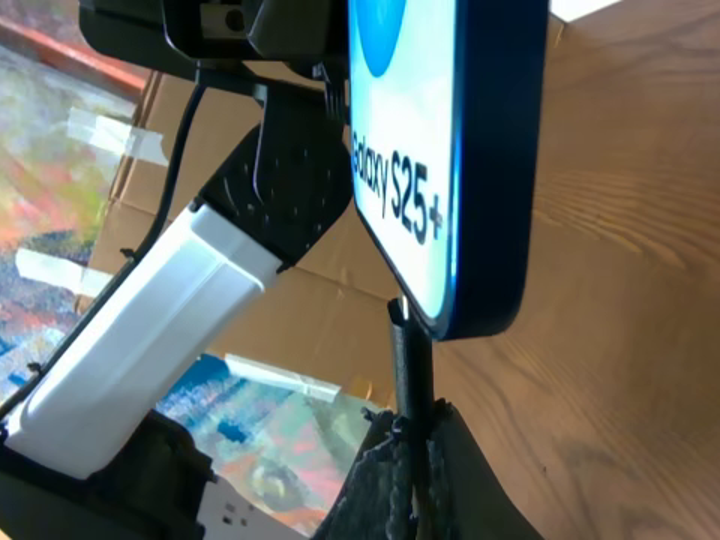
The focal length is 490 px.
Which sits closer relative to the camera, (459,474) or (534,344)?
(459,474)

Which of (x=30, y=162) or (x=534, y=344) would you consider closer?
(x=534, y=344)

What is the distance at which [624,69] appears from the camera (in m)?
0.63

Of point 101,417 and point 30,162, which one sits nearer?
point 101,417

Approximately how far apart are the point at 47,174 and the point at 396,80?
37.76 inches

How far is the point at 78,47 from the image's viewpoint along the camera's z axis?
82.4 centimetres

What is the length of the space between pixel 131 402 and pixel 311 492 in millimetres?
840

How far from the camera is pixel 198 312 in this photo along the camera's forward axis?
0.26 metres

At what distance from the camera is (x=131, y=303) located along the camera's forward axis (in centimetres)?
25.2

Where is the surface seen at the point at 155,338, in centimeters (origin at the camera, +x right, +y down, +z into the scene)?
(-10.4, 3.5, 25.9)

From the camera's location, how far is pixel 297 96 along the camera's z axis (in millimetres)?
216

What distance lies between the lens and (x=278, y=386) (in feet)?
3.17

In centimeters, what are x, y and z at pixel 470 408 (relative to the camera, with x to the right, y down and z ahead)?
(15.9, 19.9, 68.7)

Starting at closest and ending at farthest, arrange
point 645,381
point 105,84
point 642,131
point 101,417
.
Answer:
point 101,417
point 645,381
point 642,131
point 105,84

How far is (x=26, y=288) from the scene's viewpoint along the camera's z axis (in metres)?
0.89

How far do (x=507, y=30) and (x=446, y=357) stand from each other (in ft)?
2.64

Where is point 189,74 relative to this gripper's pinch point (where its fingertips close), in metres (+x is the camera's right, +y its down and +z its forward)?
(-0.085, -0.123, 0.131)

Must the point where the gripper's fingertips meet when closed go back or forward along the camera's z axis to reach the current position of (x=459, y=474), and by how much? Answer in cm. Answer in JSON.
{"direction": "back", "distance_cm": 2.8}

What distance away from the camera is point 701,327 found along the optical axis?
38.7cm

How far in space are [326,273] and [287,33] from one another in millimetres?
796

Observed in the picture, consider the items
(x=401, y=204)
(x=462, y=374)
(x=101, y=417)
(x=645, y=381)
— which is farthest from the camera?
(x=462, y=374)

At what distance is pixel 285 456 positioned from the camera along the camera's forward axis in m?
1.00

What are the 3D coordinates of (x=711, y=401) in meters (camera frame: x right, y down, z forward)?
(0.276, 0.103, 0.356)

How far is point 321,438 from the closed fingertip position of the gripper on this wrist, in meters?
0.96

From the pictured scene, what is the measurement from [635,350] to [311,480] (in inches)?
30.07

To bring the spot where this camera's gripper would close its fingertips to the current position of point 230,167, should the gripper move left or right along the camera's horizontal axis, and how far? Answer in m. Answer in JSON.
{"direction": "left", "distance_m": 0.067}

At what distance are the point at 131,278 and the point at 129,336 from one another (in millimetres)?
30
